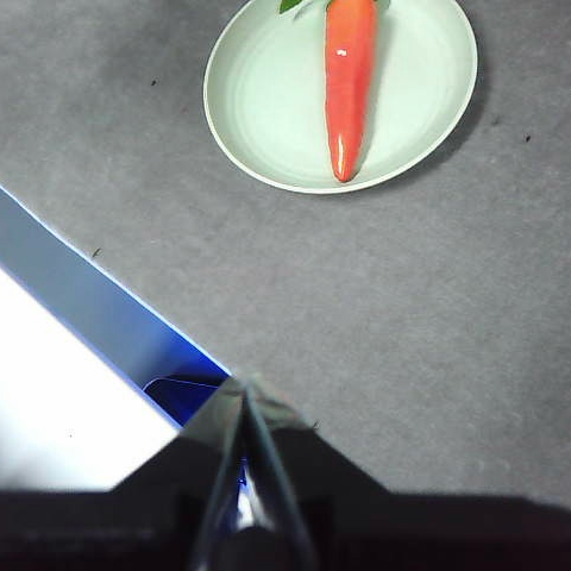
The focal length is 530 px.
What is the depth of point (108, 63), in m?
0.481
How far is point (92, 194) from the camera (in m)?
0.444
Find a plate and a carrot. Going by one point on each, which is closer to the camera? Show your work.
Plate: pixel (267, 101), depth ≈ 42.5 cm
Carrot: pixel (347, 82), depth ≈ 38.0 cm
Compare the depths: 38.0 < 42.5
Answer: carrot
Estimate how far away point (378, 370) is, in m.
0.350
